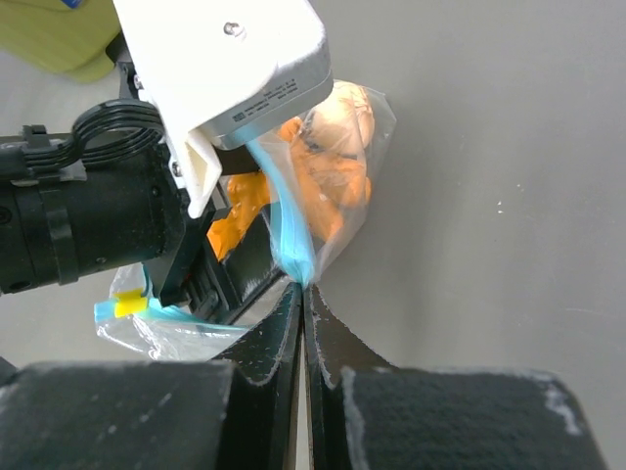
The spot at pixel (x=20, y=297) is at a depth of 363 millimetres.
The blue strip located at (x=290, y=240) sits 134 millimetres from the camera.
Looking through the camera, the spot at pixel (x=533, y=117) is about 231 millimetres away.
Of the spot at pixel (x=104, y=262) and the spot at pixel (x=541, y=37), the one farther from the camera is the spot at pixel (x=541, y=37).
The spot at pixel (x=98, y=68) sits 375 millimetres from the camera.
